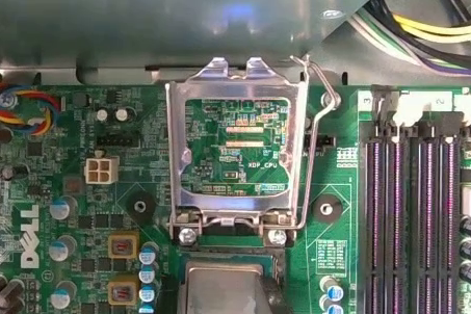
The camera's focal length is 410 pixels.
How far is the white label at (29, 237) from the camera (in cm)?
17.3
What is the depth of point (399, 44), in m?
0.152
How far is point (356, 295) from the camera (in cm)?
16.4
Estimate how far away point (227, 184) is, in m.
0.166
